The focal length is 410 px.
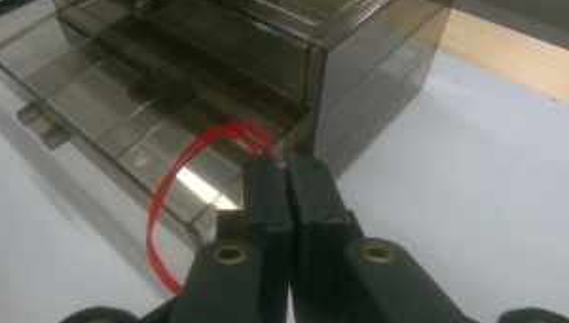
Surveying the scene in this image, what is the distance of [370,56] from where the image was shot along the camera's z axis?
184 mm

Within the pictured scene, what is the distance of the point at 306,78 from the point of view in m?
0.162

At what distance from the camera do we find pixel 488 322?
7.66 inches

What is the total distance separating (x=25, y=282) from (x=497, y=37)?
387 millimetres

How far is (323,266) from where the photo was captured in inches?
3.09

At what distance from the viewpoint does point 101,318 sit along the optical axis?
0.059m

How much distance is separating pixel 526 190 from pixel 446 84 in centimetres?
9.1

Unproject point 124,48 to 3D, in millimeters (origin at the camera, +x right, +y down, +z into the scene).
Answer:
(-103, -73, 255)

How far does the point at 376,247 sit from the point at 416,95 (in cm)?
23.3

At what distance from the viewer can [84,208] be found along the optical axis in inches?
8.86

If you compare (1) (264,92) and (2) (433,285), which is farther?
(1) (264,92)

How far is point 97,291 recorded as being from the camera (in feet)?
0.640

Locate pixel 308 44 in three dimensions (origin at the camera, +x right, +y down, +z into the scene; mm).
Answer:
(8, -42, 151)

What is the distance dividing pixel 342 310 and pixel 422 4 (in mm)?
171

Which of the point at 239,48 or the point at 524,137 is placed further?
the point at 524,137

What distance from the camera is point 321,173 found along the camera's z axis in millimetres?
97

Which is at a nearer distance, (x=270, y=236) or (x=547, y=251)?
(x=270, y=236)

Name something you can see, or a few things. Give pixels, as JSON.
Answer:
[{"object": "red rubber band", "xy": [179, 198]}]
